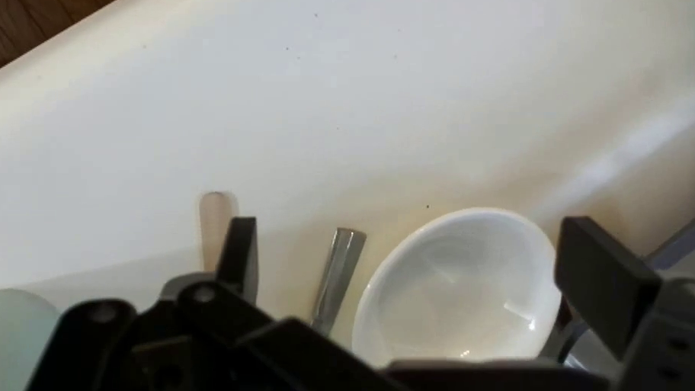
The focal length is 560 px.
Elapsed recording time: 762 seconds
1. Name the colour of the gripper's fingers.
Black
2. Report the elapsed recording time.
The elapsed recording time is 762 seconds.
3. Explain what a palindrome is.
A palindrome is a word or phrase that reads the same forwards and backwards.
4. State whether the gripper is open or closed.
Open
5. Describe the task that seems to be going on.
The robot seems to be handling dishes and utensils in a sink or basin.
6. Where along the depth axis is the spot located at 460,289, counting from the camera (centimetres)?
36.3 centimeters
